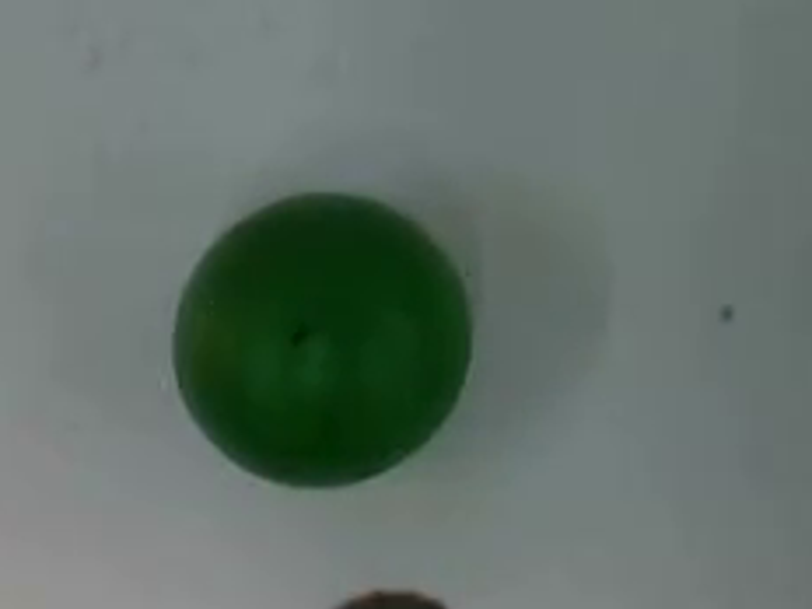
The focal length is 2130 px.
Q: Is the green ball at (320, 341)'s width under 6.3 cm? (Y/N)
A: Y
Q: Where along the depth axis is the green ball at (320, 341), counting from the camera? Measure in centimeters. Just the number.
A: 30.9
